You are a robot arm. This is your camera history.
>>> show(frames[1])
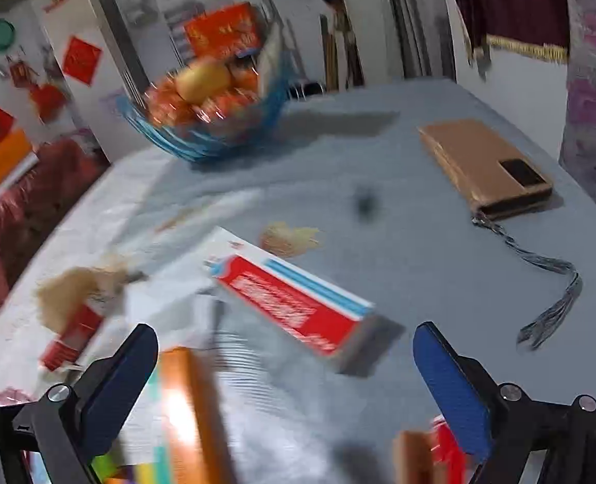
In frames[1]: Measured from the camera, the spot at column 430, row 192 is 10.5 in away.
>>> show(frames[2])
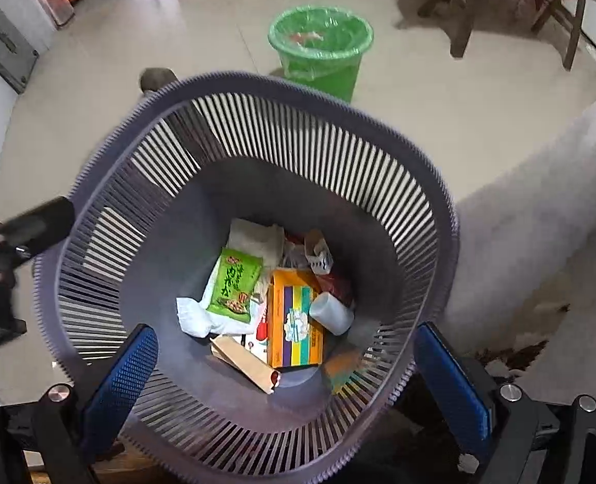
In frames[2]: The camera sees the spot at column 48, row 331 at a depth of 6.1 in.
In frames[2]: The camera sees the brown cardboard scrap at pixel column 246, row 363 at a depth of 14.7 in.
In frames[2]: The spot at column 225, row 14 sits 42.2 in from the camera.
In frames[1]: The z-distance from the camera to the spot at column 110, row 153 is 87.2 in.
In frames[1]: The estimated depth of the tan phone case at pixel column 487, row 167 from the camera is 9.4 in.
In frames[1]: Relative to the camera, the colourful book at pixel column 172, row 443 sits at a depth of 5.4 in.
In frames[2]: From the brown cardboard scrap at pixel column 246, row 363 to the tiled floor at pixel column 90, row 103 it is 46.6 in.
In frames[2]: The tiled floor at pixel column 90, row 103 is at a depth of 37.9 in.
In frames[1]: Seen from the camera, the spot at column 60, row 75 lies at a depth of 72.5 in.
